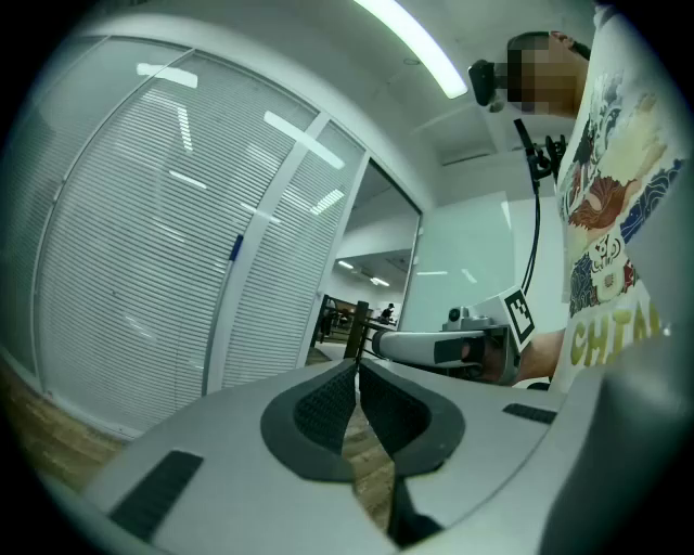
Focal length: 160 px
1. I want to know how far the point at (303, 154) is from the camera.
90.2 centimeters
2. How far from the camera would you say the pole at (220, 314) is?
66.6 centimeters
3. Is the point at (213, 204) nearer to the point the photo was taken from than the point at (333, 154)? Write 1 for yes and 0 for no.
1
